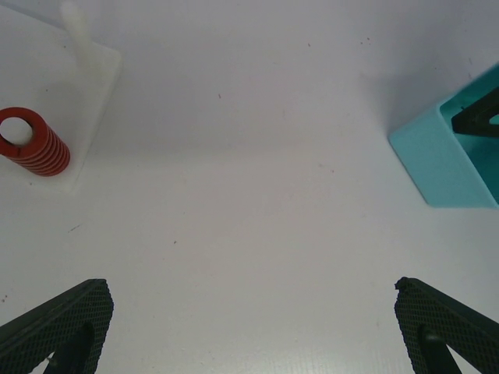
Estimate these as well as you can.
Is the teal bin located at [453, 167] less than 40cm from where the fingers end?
Yes

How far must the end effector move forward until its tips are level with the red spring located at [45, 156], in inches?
4.1in

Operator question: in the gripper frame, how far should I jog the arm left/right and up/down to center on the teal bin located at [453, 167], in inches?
Right 7.0in; down 0.9in

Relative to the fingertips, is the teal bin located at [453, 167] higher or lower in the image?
Higher

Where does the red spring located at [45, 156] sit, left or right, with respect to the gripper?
Left

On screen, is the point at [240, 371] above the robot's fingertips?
No

